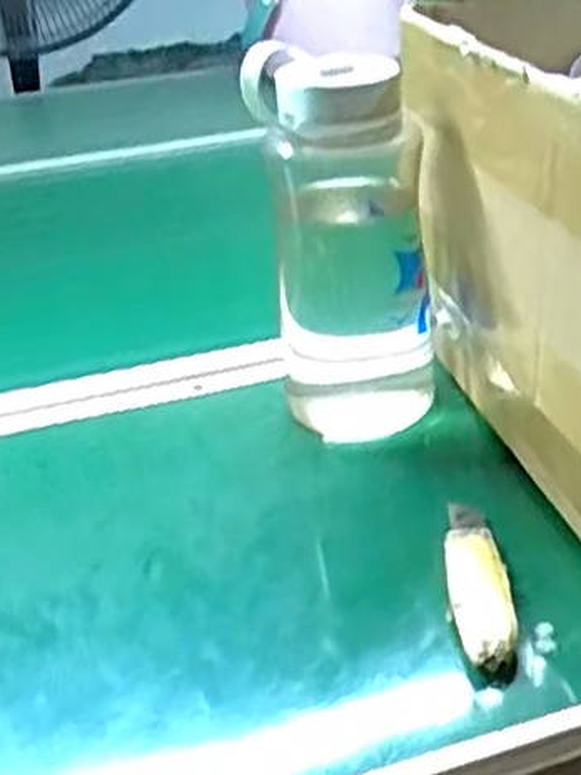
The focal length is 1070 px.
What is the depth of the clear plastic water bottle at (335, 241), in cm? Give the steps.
Opposite edges: (317, 55), (373, 442)
Real span ≈ 22.4 cm
Span in pixels = sqrt((373 - 317)^2 + (442 - 55)^2) = 391 px
Distance from the camera = focal length * real span / span in pixels = 1070 * 22.4 / 391 = 61.3 cm
